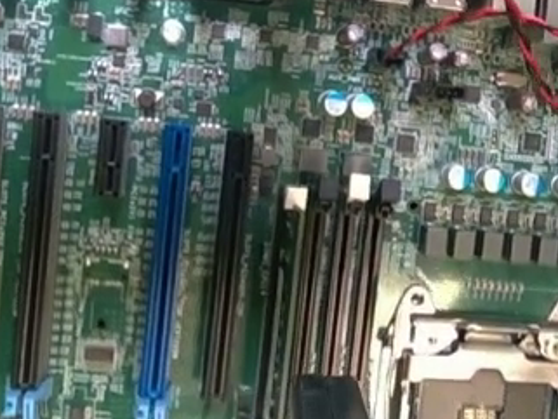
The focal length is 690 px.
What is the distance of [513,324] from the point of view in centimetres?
24.7

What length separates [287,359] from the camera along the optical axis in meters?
0.241

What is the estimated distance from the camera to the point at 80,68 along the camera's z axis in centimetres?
22.1

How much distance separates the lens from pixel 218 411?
24.4cm

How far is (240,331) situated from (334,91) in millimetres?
88

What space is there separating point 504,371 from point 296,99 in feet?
0.398

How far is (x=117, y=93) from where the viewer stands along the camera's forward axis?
224mm

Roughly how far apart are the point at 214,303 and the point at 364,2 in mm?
112

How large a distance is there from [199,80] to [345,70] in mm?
50

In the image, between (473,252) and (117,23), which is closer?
(117,23)

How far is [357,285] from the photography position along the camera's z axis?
240mm

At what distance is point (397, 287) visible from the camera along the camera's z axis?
0.245m

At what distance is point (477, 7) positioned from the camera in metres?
0.216

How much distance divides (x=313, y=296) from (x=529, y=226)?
0.268 ft

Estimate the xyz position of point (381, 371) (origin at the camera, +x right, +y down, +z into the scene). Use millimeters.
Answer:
(36, 56, 247)

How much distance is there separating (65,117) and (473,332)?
159mm

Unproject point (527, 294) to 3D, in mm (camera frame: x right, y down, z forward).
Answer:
(90, 30, 251)

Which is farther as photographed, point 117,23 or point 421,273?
point 421,273

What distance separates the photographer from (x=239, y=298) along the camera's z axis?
23.9 centimetres

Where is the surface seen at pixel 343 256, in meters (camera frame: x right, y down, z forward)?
(0.022, 0.016, 0.237)
